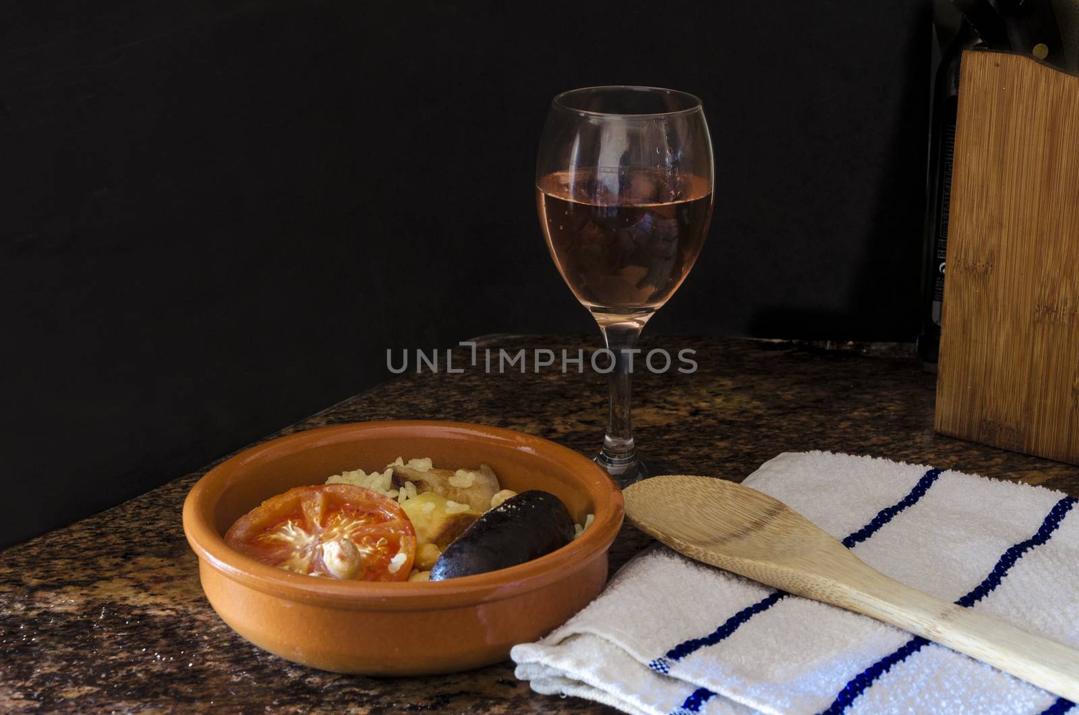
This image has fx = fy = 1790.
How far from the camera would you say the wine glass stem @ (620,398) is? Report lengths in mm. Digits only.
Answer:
859
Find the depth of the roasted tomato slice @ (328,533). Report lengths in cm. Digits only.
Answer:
72.6
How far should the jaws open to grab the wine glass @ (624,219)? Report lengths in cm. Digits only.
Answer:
7.5
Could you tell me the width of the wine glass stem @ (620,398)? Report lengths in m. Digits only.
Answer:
0.009
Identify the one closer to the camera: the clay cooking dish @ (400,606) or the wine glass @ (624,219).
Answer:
clay cooking dish
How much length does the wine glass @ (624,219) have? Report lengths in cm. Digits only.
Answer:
17.6
